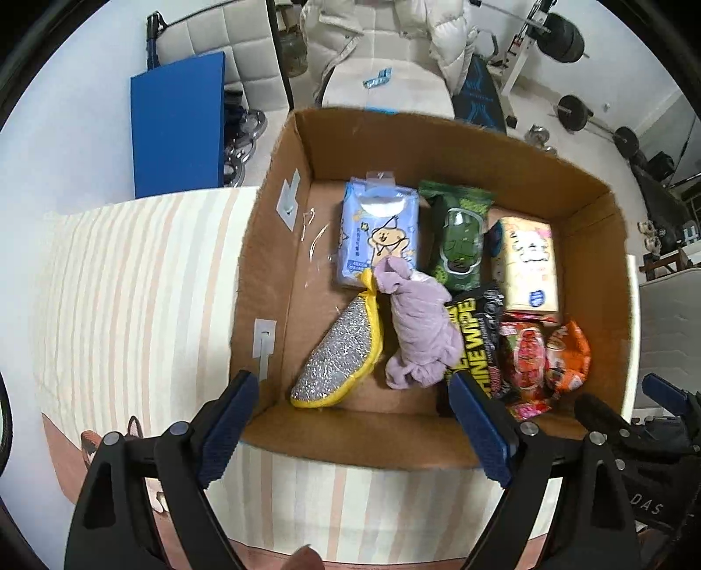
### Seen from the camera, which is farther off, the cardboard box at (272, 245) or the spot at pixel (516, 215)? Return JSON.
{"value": "spot at pixel (516, 215)"}

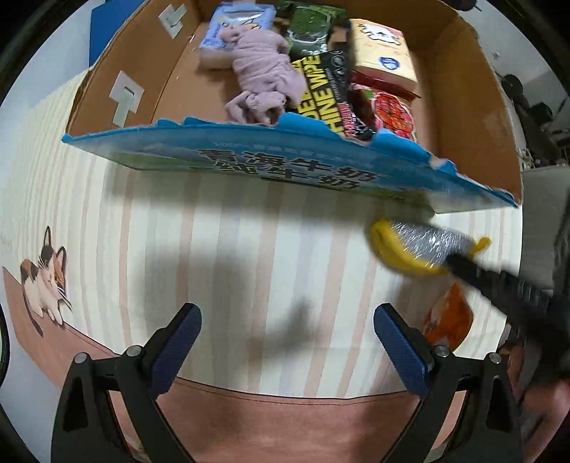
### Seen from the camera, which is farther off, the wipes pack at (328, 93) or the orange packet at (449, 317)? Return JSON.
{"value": "orange packet"}

